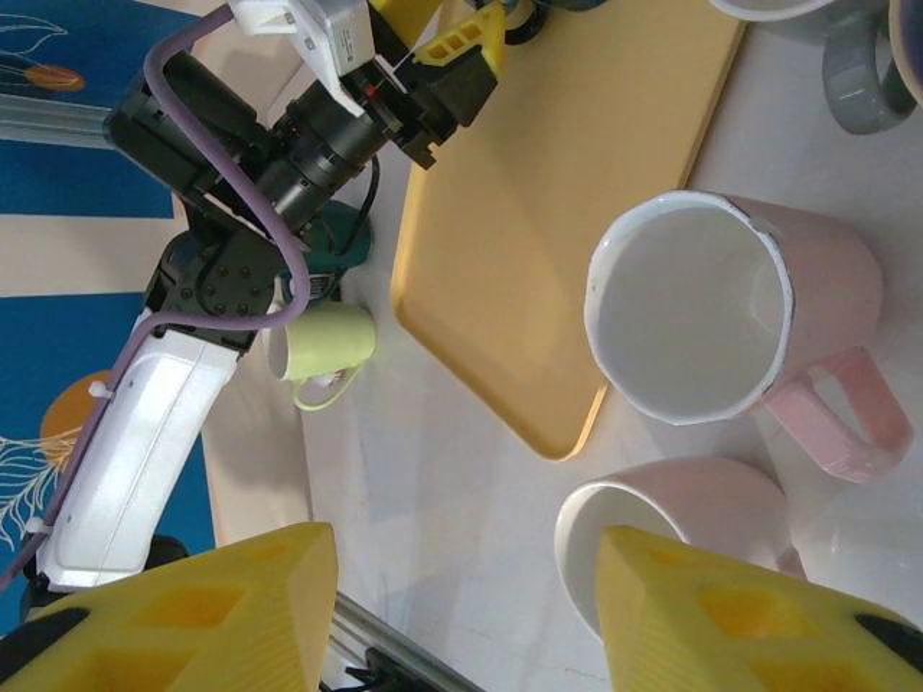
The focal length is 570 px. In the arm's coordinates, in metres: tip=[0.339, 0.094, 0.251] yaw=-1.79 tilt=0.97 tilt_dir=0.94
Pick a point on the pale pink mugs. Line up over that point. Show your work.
Pale pink mugs: at (721, 309)
Spot straight below the gripper: (824, 419)
Error right in the picture ≈ -0.077 m
Error up in the picture ≈ 0.027 m
Picture right, in the arm's axes = (cos(yaw), sin(yaw)) = (cos(-1.79), sin(-1.79)) = (-0.217, -0.976)
Picture up, in the arm's axes = (-sin(yaw), cos(yaw)) = (0.976, -0.217)
Move = error right × picture right + error up × picture up = -0.077 × (-0.217, -0.976) + 0.027 × (0.976, -0.217) = (0.043, 0.069) m
New position = tip + move = (0.339, 0.094) + (0.043, 0.069) = (0.382, 0.163) m
Length of the move = √(0.043² + 0.069²) = 0.081 m
Lined up before moving (within 0.02 m)? 0.081 ≥ 0.02, so no
